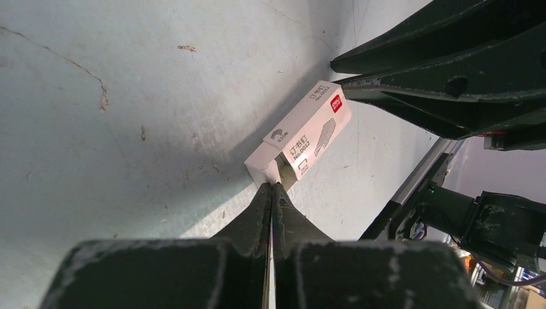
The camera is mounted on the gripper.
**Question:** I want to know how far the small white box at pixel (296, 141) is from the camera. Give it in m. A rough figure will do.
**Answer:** About 0.15 meters.

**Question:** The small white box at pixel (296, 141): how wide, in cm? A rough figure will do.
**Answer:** 3 centimeters, roughly.

